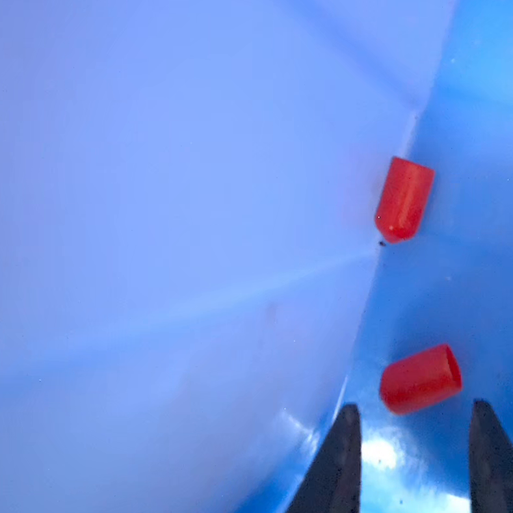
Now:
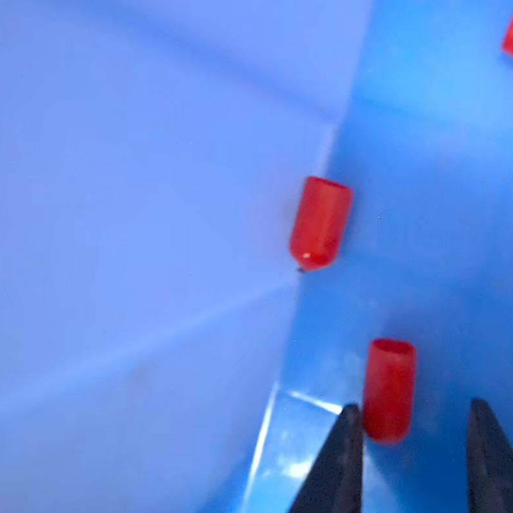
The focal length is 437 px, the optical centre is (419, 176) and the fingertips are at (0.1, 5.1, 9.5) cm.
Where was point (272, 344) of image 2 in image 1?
[355, 309]
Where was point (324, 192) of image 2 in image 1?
[408, 171]
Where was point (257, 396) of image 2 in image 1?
[340, 355]
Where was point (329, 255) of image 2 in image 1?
[410, 229]
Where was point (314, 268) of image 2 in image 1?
[395, 241]
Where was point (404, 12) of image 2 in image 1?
[486, 6]
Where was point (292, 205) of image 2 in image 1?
[379, 181]
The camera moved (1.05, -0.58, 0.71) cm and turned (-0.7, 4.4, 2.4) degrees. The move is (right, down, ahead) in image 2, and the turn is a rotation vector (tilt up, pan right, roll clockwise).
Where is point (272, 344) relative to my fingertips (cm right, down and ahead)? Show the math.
In image 1: (355, 309)
Lens distortion: small
With the camera's turn undone = (355, 309) rotated by (0.7, -4.4, -2.4) degrees = (326, 308)
Disparity in x = 326 − 272 = 54 px
Pixels from centre = 326 − 419 = -93 px
Depth = (focal length × move right − pixels from centre × move ahead) ÷ disparity = (437 × 1.05 − (-93) × 0.71) ÷ 54 = (458.85 − (-66.03)) ÷ 54 = 524.88 ÷ 54 = 9.7 cm
Right of the camera ≈ -3.3 cm
Down from the camera ≈ 3.5 cm
From the fingertips = (right, down, depth) − fingertips = (-3.3, 3.5, 9.7) − (0.1, 5.1, 9.5) = (-3.4, -1.6, 0.2) cm
If I closed now, would that point be between the fingertips? maybe
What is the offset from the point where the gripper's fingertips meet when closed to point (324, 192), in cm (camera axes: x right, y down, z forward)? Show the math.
In image 1: (408, 171)
Lens distortion: small
With the camera's turn undone = (408, 171) rotated by (0.7, -4.4, -2.4) degrees = (374, 167)
Disparity in x = 374 − 324 = 50 px
Pixels from centre = 374 − 419 = -45 px
Depth = (focal length × move right − pixels from centre × move ahead) ÷ disparity = (437 × 1.05 − (-45) × 0.71) ÷ 50 = (458.85 − (-31.95)) ÷ 50 = 490.8 ÷ 50 = 9.8 cm
Right of the camera = (x − centre x) × depth ÷ focal length = (324 − 419) × 9.8 ÷ 437 = -2.1 cm
Down from the camera = (y − centre y) × depth ÷ focal length = (192 − 176) × 9.8 ÷ 437 = 0.4 cm
From the fingertips = (right, down, depth) − fingertips = (-2.1, 0.4, 9.8) − (0.1, 5.1, 9.5) = (-2.2, -4.7, 0.3) cm
If I closed now, would that point be between the fingertips? no
